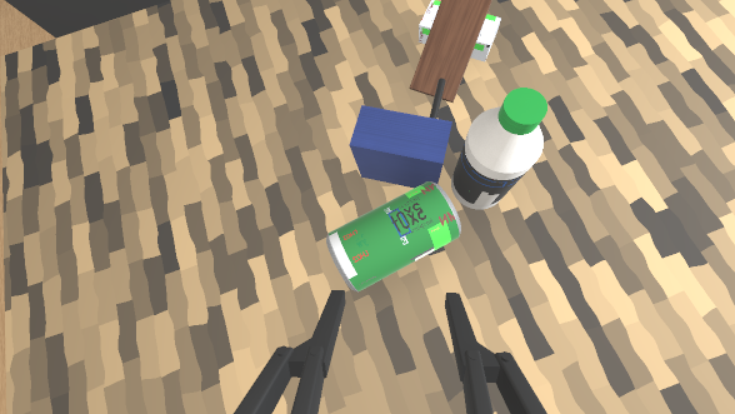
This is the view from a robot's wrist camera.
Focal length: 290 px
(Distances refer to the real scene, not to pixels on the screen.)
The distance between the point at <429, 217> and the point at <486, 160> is 6.9 centimeters.
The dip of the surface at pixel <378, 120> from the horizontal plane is 0 deg.
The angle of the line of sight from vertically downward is 20 deg.
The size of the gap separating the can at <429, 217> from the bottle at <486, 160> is 2.5 centimeters.
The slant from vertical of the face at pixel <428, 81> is 71 deg.
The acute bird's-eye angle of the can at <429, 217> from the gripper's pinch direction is 29 deg.
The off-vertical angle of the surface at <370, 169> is 0 deg.
